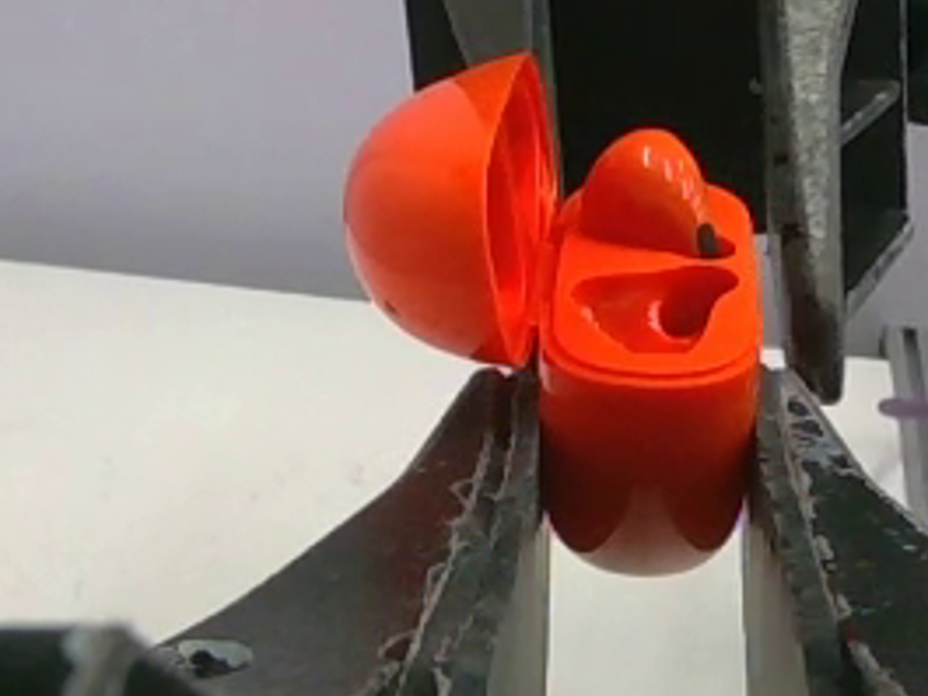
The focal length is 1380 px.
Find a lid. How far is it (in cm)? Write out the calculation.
Pixel: (453, 180)
Endpoints: (449, 78), (449, 351)
Size in pixels = 351 - 78 = 273 px
Physical size ≈ 2.6 cm
Distance = focal length × physical size / size in pixels = 1380 × 2.6 / 273 = 13.1 cm
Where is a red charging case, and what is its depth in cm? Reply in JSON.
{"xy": [625, 285], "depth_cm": 13.1}
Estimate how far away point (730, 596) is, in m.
0.59
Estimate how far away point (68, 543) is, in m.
0.58
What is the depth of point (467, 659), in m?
0.07
